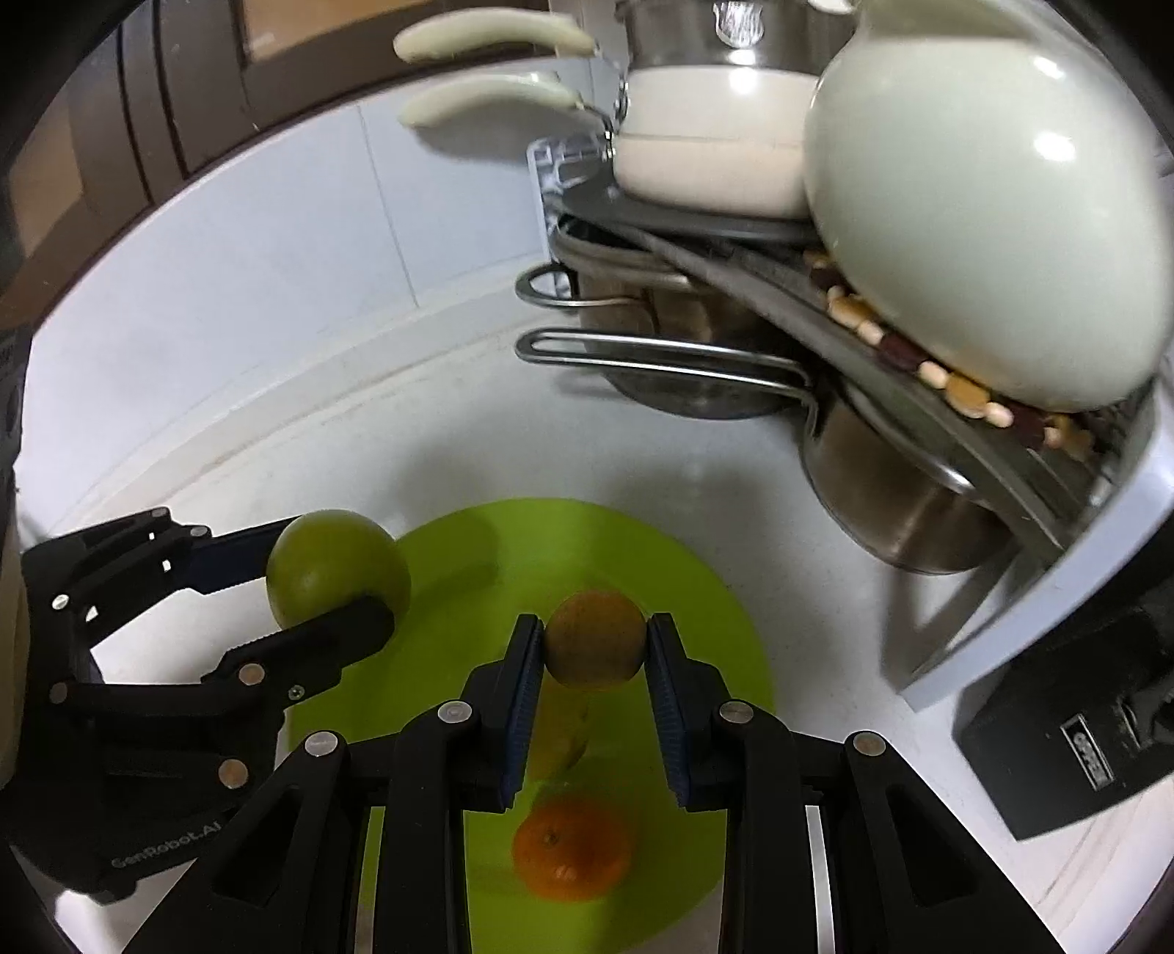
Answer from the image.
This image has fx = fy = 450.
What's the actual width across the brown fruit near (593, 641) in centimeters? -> 2.5 cm
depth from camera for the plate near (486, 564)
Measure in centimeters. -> 22.3 cm
